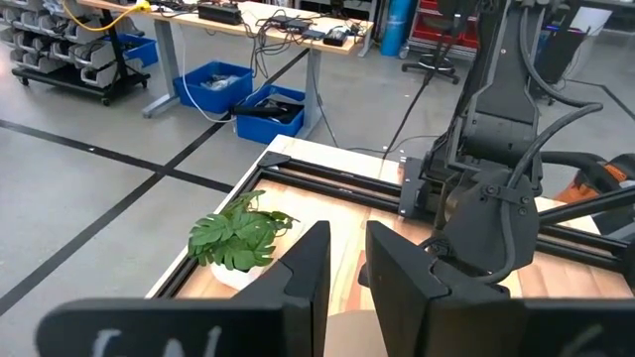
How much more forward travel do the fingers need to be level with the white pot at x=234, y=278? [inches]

The white pot at x=234, y=278 lies ahead of the gripper tips, along the gripper axis, by 11.6 inches.

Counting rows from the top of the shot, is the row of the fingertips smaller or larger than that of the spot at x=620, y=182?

The row number is larger for the fingertips.

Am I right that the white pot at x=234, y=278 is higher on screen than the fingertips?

No.

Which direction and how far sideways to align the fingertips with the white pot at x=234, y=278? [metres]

The off-center distance of the white pot at x=234, y=278 from the gripper centerline is 0.136 metres to the left.

